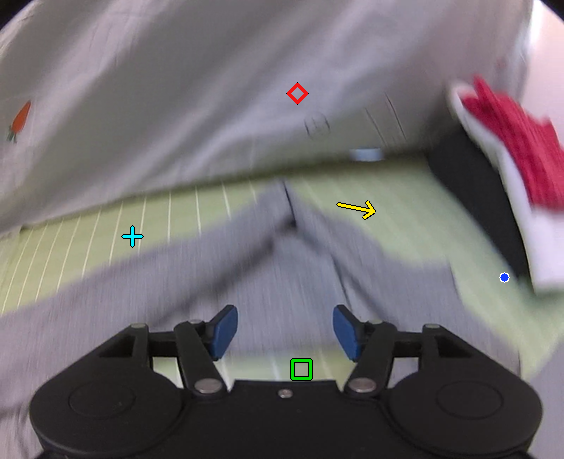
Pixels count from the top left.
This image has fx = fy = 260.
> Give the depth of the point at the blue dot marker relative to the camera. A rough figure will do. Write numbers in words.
Twenty-six centimetres.
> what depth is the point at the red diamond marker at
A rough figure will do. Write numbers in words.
Twenty-nine centimetres.
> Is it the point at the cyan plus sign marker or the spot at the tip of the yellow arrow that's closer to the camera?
The point at the cyan plus sign marker.
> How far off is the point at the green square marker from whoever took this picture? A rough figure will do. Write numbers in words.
Nineteen centimetres.
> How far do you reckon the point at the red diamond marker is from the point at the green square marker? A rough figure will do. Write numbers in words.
Thirty centimetres.
